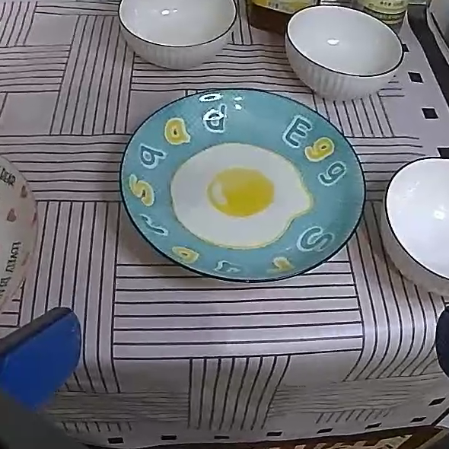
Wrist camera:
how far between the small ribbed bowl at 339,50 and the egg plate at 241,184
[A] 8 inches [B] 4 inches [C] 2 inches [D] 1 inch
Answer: [A]
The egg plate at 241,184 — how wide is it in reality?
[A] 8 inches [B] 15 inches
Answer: [A]
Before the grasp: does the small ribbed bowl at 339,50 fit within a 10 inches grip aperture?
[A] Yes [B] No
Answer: [A]
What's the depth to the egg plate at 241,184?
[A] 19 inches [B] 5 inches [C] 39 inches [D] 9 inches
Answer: [A]
